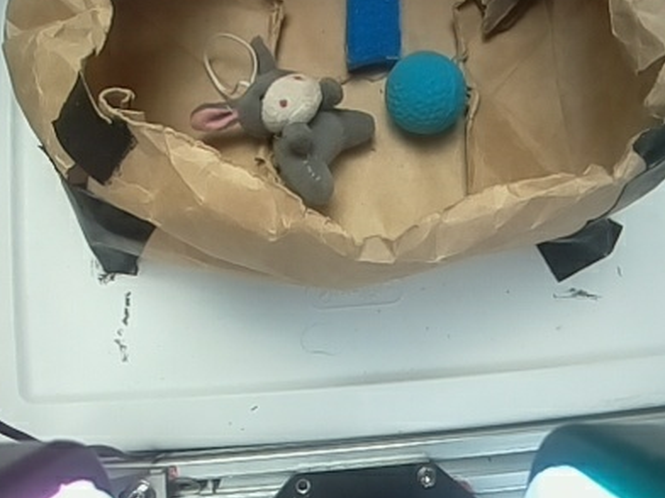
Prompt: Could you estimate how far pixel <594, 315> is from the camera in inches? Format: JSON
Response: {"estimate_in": 11.5}

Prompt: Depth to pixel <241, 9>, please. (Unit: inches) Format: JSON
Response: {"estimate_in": 12.1}

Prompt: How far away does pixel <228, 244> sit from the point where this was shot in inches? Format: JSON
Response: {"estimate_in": 7.2}

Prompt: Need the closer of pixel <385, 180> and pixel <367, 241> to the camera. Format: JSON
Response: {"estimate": "pixel <367, 241>"}

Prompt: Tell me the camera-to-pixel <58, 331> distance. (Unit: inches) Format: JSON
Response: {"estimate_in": 11.1}

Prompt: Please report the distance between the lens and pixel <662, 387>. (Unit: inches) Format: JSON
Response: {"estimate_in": 11.3}

